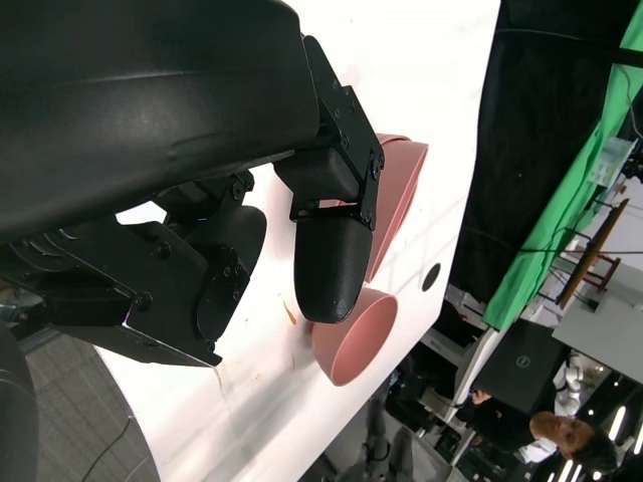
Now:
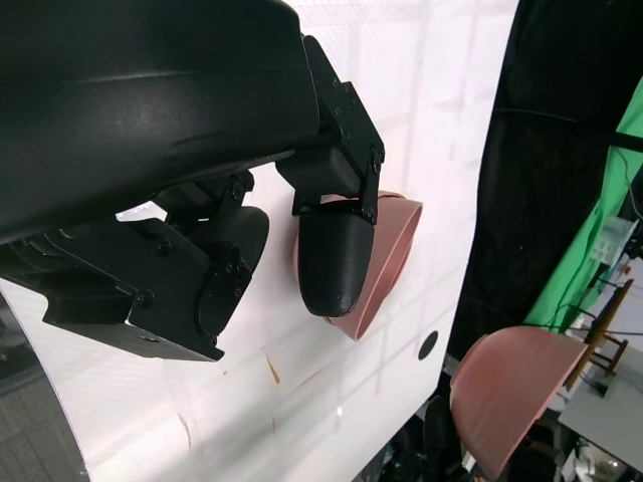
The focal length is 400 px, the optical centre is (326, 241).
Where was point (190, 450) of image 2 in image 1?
[221, 389]
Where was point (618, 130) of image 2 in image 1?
[622, 45]
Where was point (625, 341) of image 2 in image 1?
[618, 259]
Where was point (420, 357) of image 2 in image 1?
[424, 289]
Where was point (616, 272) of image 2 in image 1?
[612, 193]
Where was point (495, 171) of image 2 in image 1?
[494, 97]
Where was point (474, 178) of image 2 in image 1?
[475, 109]
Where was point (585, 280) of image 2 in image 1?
[581, 203]
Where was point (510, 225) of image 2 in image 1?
[509, 153]
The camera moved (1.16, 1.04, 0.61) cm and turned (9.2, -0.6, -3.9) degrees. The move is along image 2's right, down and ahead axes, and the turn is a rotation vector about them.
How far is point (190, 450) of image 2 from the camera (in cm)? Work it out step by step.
In image 1: (221, 389)
Lens distortion: small
With the camera's turn undone = (221, 389) rotated by (-9.2, 0.6, 3.9) degrees = (205, 459)
Disparity in x = 205 − 190 = 15 px
Pixels from centre = 205 − 326 = -121 px
Depth = (focal length × move right − pixels from centre × move ahead) ÷ disparity = (400 × 1.16 − (-121) × 0.61) ÷ 15 = (464 − (-73.81)) ÷ 15 = 537.81 ÷ 15 = 35.9 cm
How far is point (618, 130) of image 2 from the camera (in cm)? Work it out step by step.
In image 1: (622, 45)
Lens distortion: small
With the camera's turn undone = (622, 45) rotated by (-9.2, 0.6, 3.9) degrees = (621, 137)
Disparity in y = 137 − 130 = 7 px, too small to triangulate
Depth by eye ≈ 71.7 cm
